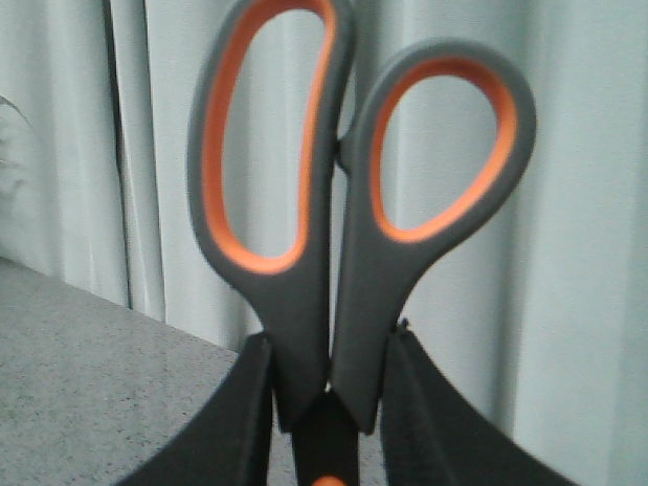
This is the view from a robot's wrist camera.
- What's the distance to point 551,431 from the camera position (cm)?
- 42.5 cm from the camera.
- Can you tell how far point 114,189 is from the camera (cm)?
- Depth: 66.4 cm.
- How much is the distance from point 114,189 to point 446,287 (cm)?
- About 44.4 cm apart.
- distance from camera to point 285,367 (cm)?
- 11.0 cm or so.
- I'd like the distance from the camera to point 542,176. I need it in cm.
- About 39.4 cm from the camera.
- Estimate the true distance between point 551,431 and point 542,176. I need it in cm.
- The distance is about 20.8 cm.
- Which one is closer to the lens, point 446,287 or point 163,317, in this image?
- Point 446,287, it seems.
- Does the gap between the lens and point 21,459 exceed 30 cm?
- yes
